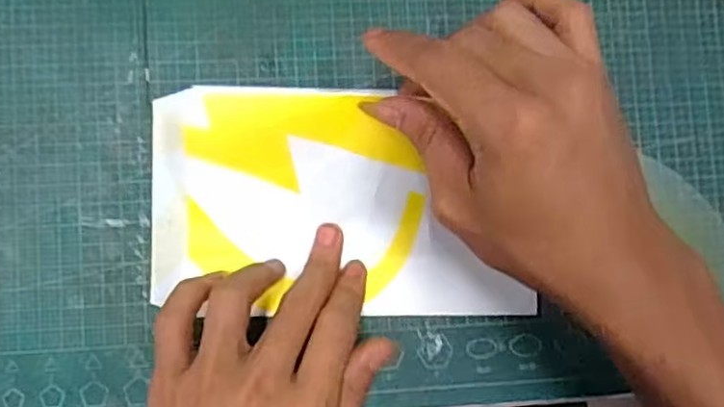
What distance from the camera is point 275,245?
13.28 inches

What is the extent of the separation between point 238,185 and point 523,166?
15.1cm

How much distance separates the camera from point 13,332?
0.315m

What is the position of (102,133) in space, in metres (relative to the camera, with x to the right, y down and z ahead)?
(-0.131, -0.035, 0.330)

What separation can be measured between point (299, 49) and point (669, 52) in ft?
0.670

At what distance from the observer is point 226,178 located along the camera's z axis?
334mm

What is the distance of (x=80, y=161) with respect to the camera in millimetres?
327

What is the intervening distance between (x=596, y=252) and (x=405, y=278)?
0.368ft

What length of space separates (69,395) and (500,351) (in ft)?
0.709

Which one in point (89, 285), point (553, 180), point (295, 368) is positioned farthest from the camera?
point (89, 285)

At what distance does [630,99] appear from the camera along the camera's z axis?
380 millimetres

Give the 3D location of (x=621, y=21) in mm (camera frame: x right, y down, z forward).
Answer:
(142, -100, 383)

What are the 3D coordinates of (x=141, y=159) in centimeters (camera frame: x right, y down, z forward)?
(-11.1, -2.2, 33.1)

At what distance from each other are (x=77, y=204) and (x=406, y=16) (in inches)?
7.72

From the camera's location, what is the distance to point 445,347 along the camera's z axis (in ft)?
1.133

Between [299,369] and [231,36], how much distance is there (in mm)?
173

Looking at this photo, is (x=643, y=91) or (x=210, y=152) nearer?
(x=210, y=152)

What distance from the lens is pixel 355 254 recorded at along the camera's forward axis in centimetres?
34.1

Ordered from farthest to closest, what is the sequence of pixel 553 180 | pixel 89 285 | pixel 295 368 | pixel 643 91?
pixel 643 91 > pixel 89 285 > pixel 295 368 > pixel 553 180

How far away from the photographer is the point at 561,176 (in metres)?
0.247

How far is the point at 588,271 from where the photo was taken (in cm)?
25.6

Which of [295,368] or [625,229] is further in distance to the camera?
[295,368]

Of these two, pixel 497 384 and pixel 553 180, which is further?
pixel 497 384
